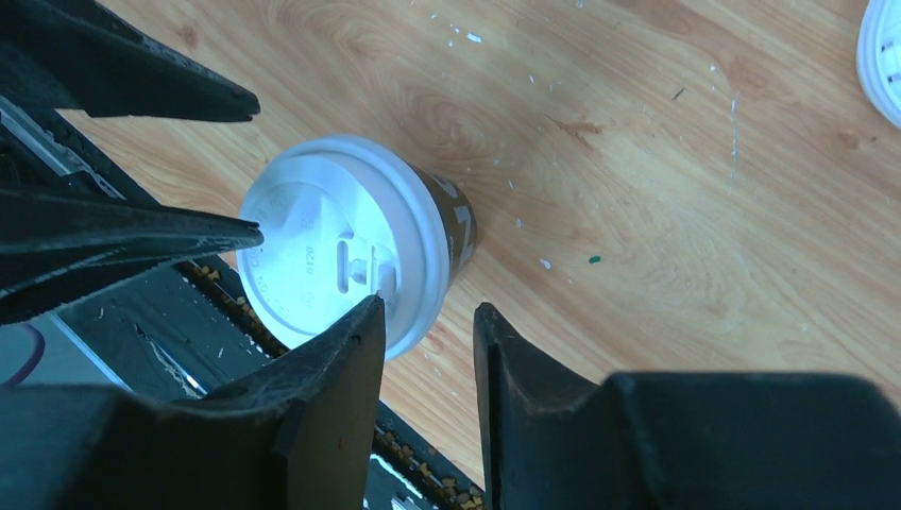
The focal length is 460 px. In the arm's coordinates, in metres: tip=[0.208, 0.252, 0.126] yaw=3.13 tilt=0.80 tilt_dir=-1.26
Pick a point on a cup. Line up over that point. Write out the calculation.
Cup: pixel (340, 255)
Going straight down, the gripper lands at: (439, 300)
Offset right in the picture ~ -0.034 m
Offset up in the picture ~ 0.016 m
Picture right, in the arm's axes = (cos(yaw), sin(yaw)) = (cos(3.13), sin(3.13)) = (-1.000, 0.012)
Picture up, in the arm's axes = (-sin(yaw), cos(yaw)) = (-0.012, -1.000)
Move = offset right * picture right + offset up * picture up = -0.034 * (-1.000, 0.012) + 0.016 * (-0.012, -1.000) = (0.034, -0.016) m
Target = tip + move = (0.208, 0.252) + (0.034, -0.016) = (0.242, 0.236) m
Length of the move = sqrt(0.034**2 + (-0.016)**2) = 0.038 m
Lined up before moving (within 0.02 m)? 0.038 >= 0.02, so no
